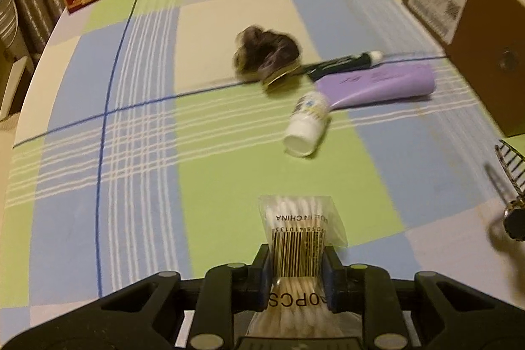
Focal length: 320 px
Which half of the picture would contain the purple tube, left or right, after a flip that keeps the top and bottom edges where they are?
left

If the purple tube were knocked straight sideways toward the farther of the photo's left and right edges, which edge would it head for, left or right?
left

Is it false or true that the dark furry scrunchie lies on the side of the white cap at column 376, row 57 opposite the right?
true

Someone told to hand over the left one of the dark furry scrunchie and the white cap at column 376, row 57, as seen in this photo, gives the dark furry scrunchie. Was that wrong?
no

